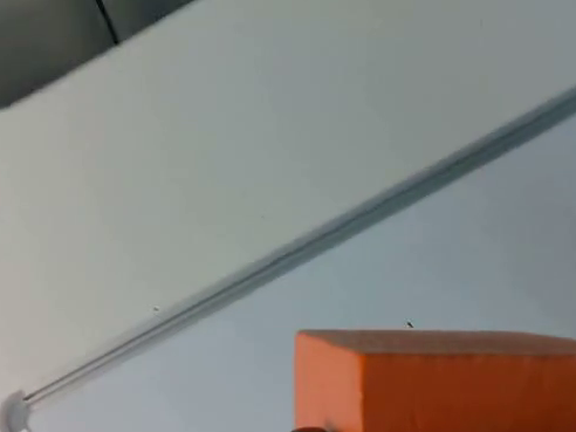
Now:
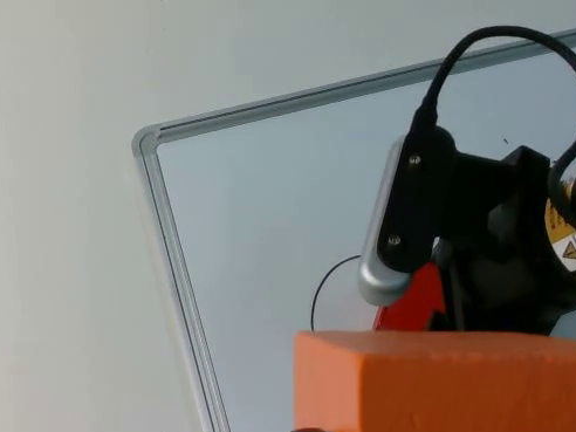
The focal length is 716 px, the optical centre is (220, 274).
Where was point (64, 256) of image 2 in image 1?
out of view
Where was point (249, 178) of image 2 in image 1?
[125, 431]
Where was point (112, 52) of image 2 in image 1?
out of view
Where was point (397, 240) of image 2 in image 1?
out of view
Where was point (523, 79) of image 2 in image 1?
[417, 220]
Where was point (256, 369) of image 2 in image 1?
out of view
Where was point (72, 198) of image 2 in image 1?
out of view
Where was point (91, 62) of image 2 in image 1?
out of view
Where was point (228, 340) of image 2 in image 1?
out of view
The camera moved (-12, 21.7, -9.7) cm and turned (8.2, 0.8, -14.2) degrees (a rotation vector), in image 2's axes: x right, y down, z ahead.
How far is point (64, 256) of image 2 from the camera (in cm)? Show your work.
Same point in image 1: out of view, so can't triangulate
Estimated depth ≈ 51.9 cm
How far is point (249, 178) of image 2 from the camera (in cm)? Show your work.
Same point in image 1: (125, 431)
Lens distortion: small
Without the rotation = (125, 431) rotated by (-8.2, -0.8, 14.2) degrees = (61, 511)
Disparity in y = 511 − 178 = 333 px
Pixels from centre = 511 − 274 = 237 px
Depth = (focal length × move down − pixels from centre × move ahead) / disparity = (716 × 21.7 − 237 × (-9.7)) / 333 = (15537.2 − (-2298.9)) / 333 = 17836.1 / 333 = 53.6 cm
